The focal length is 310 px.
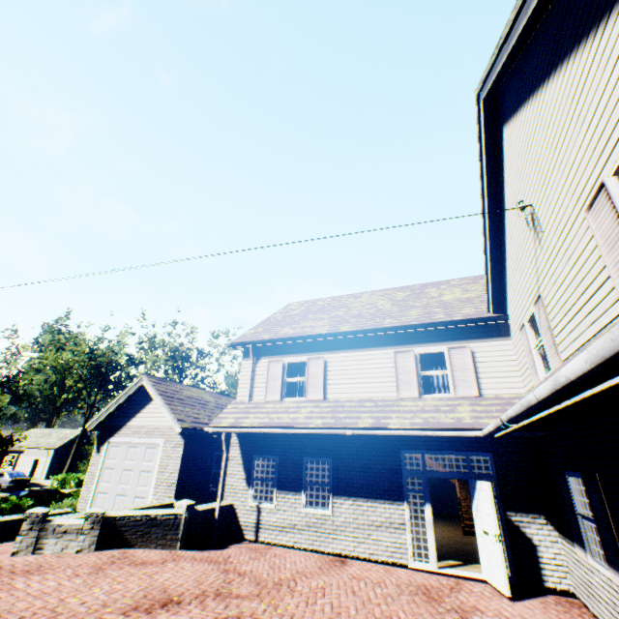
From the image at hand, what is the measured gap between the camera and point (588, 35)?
3.91 meters

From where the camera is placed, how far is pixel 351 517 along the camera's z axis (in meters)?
9.47

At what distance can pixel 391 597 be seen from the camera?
665 cm

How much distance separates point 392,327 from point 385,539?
6.37 m

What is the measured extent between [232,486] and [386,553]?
5.59 metres

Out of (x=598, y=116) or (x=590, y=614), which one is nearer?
(x=598, y=116)

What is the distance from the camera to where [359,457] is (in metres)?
10.1

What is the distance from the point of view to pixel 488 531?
25.0 ft

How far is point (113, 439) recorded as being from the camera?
14.2 meters

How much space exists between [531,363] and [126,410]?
1625cm

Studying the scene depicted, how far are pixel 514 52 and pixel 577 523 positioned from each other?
950 cm

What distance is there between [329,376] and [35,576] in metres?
8.72

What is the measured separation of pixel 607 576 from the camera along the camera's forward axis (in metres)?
5.36

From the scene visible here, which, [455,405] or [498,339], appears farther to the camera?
[498,339]

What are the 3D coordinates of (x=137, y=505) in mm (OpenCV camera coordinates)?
(-5850, 6674, 10547)

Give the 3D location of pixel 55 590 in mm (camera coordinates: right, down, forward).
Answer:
(-4701, 5202, 5730)

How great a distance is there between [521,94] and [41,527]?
1491 cm

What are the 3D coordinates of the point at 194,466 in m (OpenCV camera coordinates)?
(-4.87, 6.67, 13.14)

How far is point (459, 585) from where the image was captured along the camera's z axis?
7.57m

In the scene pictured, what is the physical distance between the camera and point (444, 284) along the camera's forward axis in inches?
620

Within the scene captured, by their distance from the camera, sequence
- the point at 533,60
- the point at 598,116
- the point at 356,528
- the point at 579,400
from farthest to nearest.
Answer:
the point at 356,528
the point at 533,60
the point at 598,116
the point at 579,400

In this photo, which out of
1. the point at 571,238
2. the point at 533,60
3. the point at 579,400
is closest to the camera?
the point at 579,400

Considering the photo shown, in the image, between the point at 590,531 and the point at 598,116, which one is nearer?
the point at 598,116
